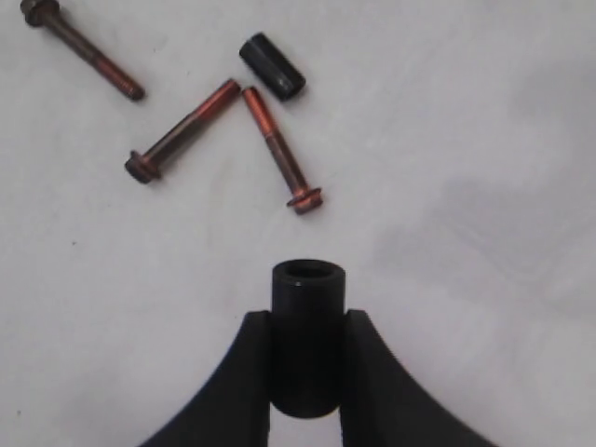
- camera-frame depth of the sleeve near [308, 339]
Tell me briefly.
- 104 mm, roughly.
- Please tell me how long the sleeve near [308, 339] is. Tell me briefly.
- 39 mm or so.
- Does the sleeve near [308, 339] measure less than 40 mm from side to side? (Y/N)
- Y
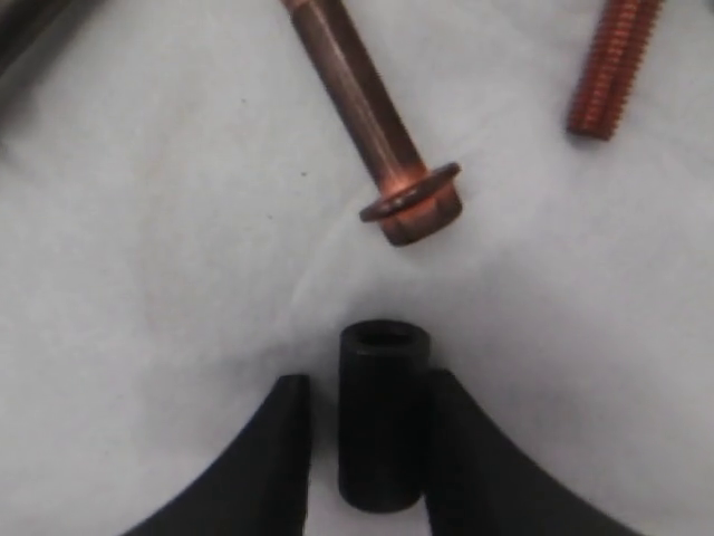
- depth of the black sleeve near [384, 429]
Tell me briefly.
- 101 mm, roughly.
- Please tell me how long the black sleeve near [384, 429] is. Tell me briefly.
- 36 mm or so.
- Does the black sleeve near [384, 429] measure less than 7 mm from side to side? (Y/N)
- N
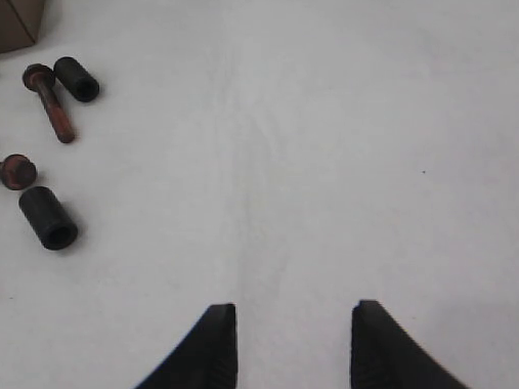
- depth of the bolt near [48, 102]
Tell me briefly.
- 324 mm, roughly.
